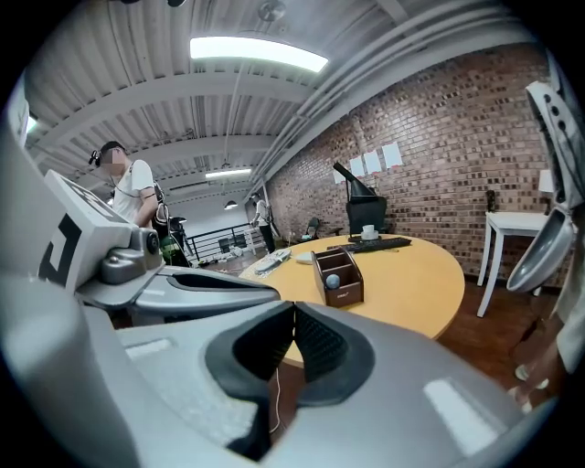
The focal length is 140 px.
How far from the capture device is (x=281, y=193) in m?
4.119

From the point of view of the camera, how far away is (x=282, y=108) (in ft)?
6.785

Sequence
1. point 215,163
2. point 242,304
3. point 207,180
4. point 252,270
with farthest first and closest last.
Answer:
point 207,180 > point 215,163 > point 252,270 > point 242,304

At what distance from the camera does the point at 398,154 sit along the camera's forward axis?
131.0 cm

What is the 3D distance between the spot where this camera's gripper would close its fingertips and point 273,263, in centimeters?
60.7

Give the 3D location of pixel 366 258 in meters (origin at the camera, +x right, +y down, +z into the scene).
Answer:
(0.322, 0.115, 0.572)

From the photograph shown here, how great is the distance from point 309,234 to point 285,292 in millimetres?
2730

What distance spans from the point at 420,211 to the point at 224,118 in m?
3.404

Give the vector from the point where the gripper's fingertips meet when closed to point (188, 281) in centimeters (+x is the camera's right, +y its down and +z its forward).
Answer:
(-8.5, -1.0, -0.6)

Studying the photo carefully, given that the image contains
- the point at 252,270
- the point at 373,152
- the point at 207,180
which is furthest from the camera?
the point at 207,180

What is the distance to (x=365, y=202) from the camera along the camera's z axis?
1567 mm

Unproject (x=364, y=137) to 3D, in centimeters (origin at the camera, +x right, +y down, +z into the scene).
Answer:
(99.5, -135.0, 160.9)

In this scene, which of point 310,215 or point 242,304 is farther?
point 310,215

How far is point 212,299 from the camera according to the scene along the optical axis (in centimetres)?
7.4

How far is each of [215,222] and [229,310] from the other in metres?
5.258

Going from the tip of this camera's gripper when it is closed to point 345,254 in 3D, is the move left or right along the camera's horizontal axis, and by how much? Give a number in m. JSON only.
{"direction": "right", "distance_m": 0.158}

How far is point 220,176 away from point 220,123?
1593mm

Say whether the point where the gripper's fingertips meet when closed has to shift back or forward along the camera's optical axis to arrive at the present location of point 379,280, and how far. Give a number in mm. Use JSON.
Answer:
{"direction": "forward", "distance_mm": 280}

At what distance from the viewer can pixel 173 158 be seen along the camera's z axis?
2049 mm

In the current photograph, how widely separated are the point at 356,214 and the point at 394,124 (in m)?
1.251

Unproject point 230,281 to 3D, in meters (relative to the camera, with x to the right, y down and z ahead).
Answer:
(-0.055, 0.043, 0.109)

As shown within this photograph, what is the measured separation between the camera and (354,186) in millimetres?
793

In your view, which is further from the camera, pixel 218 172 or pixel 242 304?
pixel 218 172

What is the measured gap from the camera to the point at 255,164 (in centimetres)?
433.9

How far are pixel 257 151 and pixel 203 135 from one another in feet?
4.118

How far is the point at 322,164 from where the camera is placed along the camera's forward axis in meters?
2.469

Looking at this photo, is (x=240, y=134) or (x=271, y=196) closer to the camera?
(x=240, y=134)
